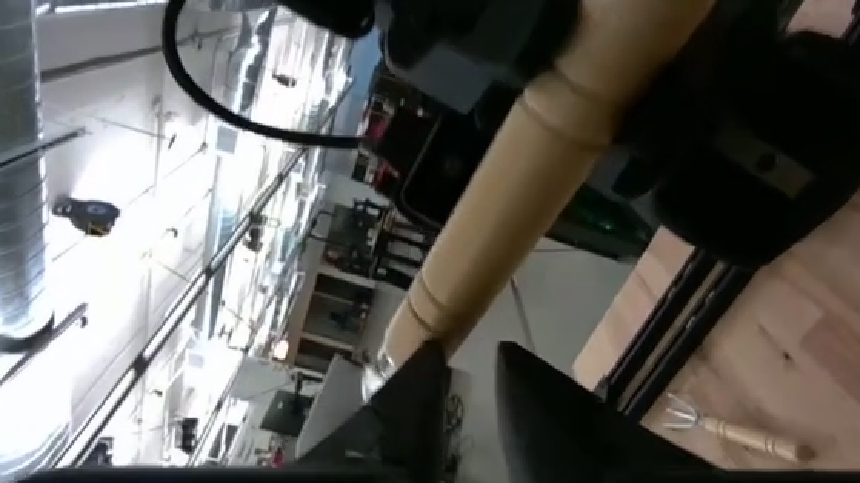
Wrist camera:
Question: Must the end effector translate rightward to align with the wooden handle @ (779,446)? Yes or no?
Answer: yes

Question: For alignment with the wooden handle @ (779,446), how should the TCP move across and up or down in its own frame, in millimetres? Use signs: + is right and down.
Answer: 274, 213

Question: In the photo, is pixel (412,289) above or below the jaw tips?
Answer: above

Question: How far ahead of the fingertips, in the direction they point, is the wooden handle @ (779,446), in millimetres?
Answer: 242

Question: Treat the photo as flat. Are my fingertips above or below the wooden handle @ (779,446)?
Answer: above

